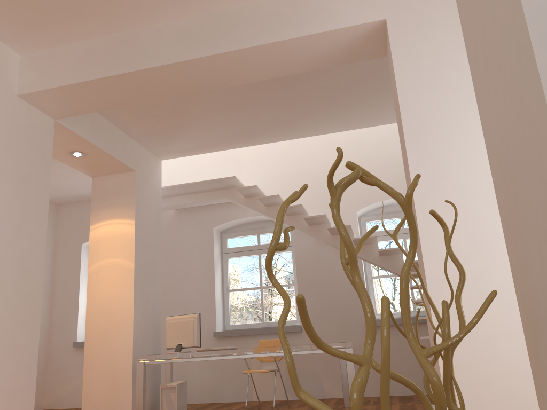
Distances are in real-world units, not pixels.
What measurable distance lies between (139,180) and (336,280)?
312cm

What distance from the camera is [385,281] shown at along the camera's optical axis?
881 centimetres

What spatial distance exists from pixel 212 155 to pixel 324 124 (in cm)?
263

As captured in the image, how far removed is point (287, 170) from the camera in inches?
299

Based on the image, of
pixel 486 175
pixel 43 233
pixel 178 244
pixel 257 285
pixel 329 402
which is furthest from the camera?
pixel 257 285

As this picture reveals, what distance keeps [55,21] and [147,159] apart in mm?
2682

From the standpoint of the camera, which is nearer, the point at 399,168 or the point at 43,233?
the point at 43,233

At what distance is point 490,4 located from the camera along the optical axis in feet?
2.60

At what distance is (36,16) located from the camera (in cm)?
375

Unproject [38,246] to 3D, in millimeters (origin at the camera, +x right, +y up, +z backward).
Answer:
(-2055, -366, -4136)

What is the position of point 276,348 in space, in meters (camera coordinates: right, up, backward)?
(0.03, -1.47, -4.87)

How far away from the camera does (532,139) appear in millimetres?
674

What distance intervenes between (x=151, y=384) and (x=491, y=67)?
18.9 feet

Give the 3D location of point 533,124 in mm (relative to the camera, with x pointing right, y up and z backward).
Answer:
(363, 113, -662)

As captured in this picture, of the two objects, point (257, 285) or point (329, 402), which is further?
point (257, 285)

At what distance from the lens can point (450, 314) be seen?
2824 mm

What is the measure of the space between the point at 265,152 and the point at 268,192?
693mm

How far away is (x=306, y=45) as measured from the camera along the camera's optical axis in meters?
3.68

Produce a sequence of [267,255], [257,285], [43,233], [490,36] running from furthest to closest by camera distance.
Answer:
1. [257,285]
2. [43,233]
3. [490,36]
4. [267,255]

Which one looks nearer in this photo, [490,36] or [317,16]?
[490,36]

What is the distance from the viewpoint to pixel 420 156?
10.2 feet

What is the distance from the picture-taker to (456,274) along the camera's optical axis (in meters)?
2.87

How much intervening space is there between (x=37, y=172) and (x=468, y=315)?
3.70 meters
